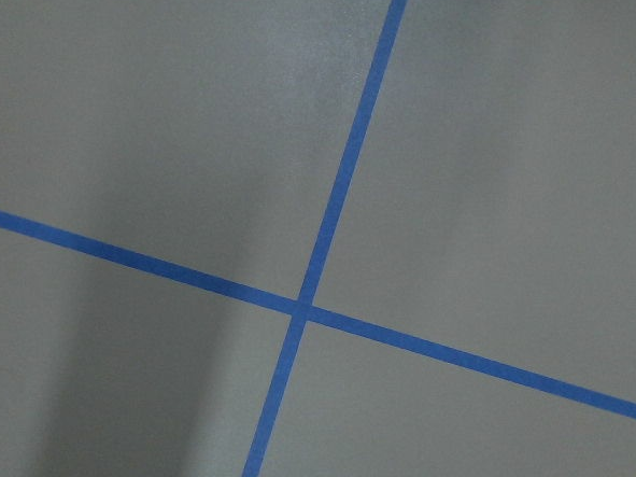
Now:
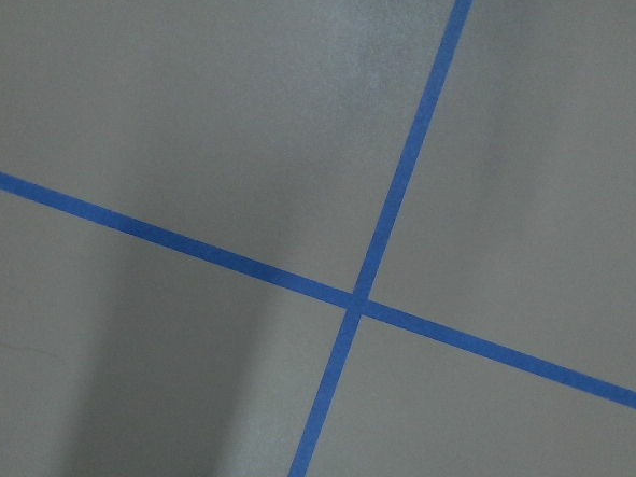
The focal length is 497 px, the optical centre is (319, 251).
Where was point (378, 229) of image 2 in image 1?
[319, 240]
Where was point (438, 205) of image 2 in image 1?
[374, 215]
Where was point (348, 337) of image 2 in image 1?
[294, 342]
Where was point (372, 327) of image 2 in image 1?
[317, 331]
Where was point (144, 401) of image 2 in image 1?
[102, 411]
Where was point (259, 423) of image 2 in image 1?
[214, 427]
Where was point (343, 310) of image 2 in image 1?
[289, 316]
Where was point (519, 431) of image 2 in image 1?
[457, 422]
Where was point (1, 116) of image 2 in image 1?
out of view
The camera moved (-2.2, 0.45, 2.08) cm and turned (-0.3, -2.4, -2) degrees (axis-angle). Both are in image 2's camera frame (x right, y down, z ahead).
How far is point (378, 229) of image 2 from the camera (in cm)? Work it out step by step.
In image 1: (319, 240)
Lens distortion: small
Without the rotation = (319, 240) rotated by (0.3, 2.4, 2) degrees = (340, 238)
Parallax in x = 340 - 378 = -38 px
Pixels from centre = 340 - 319 = 21 px
Depth = (focal length · move right - pixels from centre · move ahead) / parallax = (497 · (-2.2) - 21 · 2.08) / (-38) = (-1093.4 - 43.68) / (-38) = -1137.08 / (-38) = 29.9 cm
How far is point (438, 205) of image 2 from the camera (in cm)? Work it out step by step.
In image 1: (374, 215)
Lens distortion: small
Without the rotation = (374, 215) rotated by (0.3, 2.4, 2) degrees = (396, 214)
Parallax in x = 396 - 438 = -42 px
Pixels from centre = 396 - 319 = 77 px
Depth = (focal length · move right - pixels from centre · move ahead) / parallax = (497 · (-2.2) - 77 · 2.08) / (-42) = (-1093.4 - 160.16) / (-42) = -1253.56 / (-42) = 29.8 cm
